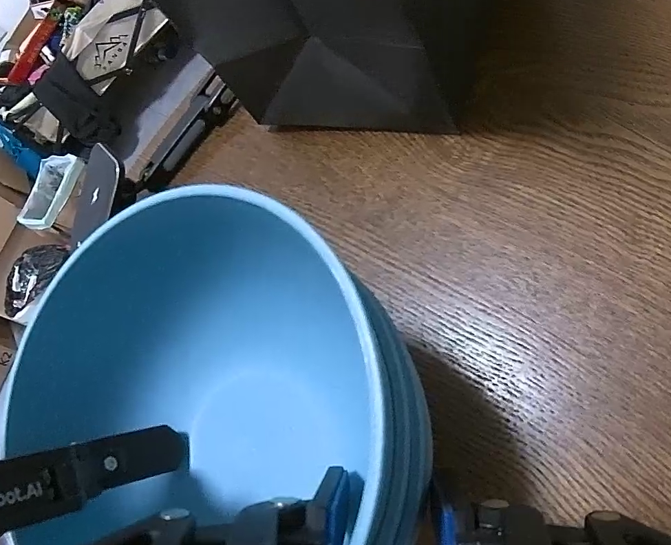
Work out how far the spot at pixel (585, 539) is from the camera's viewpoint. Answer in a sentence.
The spot at pixel (585, 539) has a depth from the camera of 3.0 inches.
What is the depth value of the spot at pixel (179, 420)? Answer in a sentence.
In camera coordinates, the spot at pixel (179, 420) has a depth of 7.4 inches.
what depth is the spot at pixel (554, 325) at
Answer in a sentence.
From the lens, the spot at pixel (554, 325) is about 7.8 inches away.
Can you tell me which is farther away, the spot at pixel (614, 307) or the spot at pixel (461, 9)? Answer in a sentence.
Between the spot at pixel (614, 307) and the spot at pixel (461, 9), the greater distance from the camera belongs to the spot at pixel (461, 9).
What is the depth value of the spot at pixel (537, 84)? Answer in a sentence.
The spot at pixel (537, 84) is at a depth of 9.8 inches.
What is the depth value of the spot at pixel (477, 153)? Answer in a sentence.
The spot at pixel (477, 153) is at a depth of 9.8 inches.
